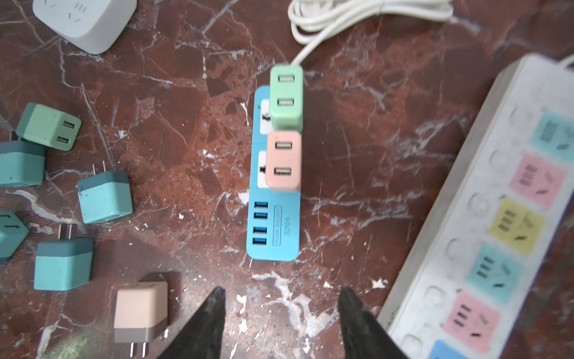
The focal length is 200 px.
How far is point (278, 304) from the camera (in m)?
0.21
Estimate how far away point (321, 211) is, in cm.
21.6
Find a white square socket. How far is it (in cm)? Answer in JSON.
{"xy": [88, 23], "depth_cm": 23.8}
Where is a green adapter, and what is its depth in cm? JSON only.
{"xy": [285, 83], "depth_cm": 15.5}
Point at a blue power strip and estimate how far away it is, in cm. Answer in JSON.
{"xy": [273, 220], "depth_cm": 18.9}
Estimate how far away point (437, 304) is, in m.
0.17
